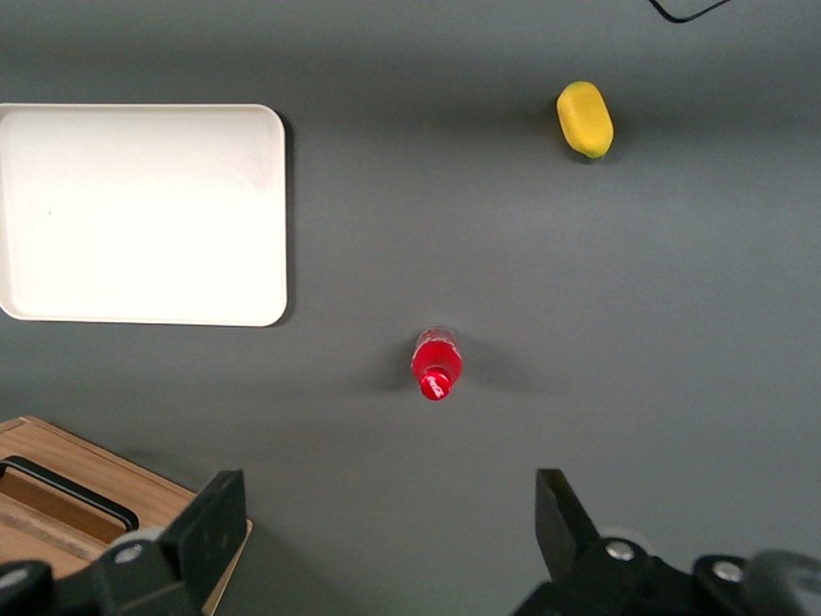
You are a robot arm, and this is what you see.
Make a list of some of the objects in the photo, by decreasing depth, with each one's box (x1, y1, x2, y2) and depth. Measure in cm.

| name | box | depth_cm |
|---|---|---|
| white tray | [0, 104, 287, 326] | 62.5 |
| yellow mango | [557, 81, 613, 159] | 54.3 |
| wooden box | [0, 417, 245, 616] | 51.3 |
| red bottle | [412, 327, 462, 400] | 47.4 |

